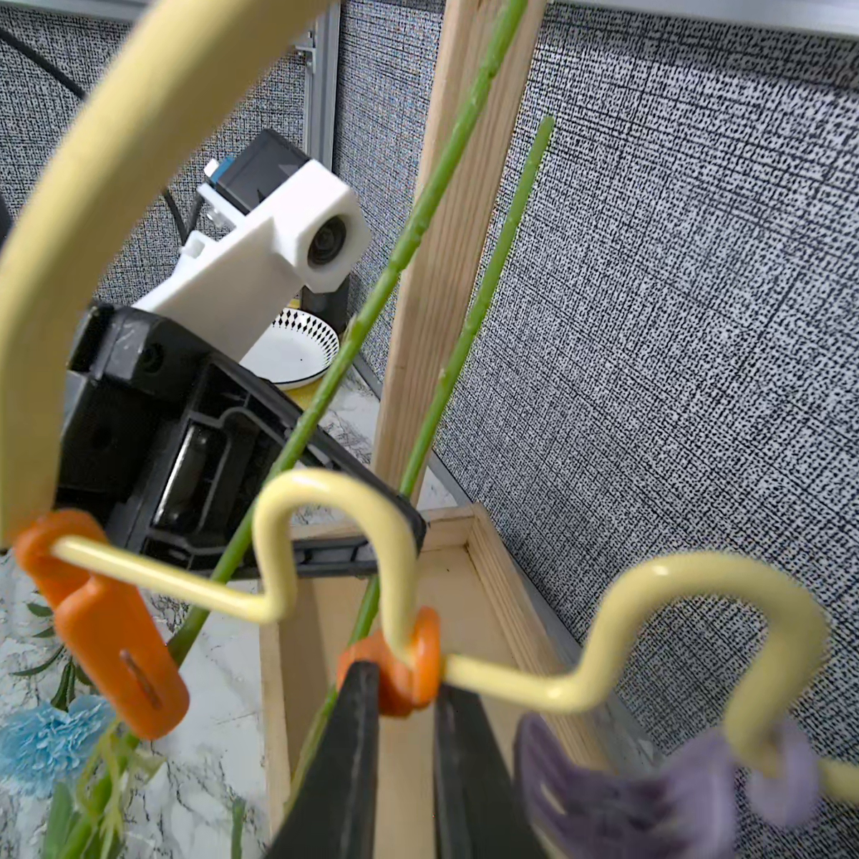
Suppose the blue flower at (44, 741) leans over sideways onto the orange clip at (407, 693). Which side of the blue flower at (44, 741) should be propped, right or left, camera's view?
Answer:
Right
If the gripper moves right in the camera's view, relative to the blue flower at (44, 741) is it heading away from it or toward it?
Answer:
Away from it
